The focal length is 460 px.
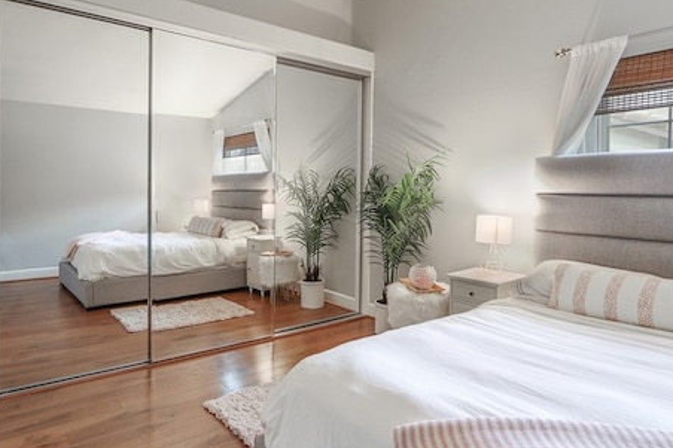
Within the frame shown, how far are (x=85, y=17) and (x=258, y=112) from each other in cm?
128

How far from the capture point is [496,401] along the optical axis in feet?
4.27

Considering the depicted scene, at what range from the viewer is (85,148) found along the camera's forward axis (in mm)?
2655

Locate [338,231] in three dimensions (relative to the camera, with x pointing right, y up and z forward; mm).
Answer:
(9, -56, 3942)

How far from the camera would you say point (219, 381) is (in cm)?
270

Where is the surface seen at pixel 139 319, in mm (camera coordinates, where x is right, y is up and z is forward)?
(-1287, -615, 2941)

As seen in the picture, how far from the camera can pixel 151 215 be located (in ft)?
9.60

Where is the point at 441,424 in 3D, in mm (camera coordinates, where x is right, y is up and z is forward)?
(232, -449, 1079)

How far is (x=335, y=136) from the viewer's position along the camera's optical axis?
12.8 ft

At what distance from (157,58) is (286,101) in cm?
106

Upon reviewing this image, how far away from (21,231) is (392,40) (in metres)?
2.62

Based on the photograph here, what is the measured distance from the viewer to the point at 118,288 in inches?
113

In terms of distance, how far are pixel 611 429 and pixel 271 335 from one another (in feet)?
9.20

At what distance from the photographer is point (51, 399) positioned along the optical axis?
7.70 ft

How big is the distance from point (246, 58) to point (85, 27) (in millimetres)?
1093

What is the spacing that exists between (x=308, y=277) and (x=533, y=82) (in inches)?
90.8

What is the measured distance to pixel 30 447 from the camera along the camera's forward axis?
1.79 m

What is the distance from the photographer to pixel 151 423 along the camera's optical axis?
6.85 feet

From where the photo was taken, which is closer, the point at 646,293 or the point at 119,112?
the point at 646,293

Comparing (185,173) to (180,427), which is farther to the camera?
(185,173)

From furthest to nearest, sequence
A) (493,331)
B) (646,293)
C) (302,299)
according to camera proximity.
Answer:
1. (302,299)
2. (493,331)
3. (646,293)

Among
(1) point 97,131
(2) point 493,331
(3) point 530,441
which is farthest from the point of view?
(1) point 97,131

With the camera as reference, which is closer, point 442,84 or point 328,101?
point 442,84
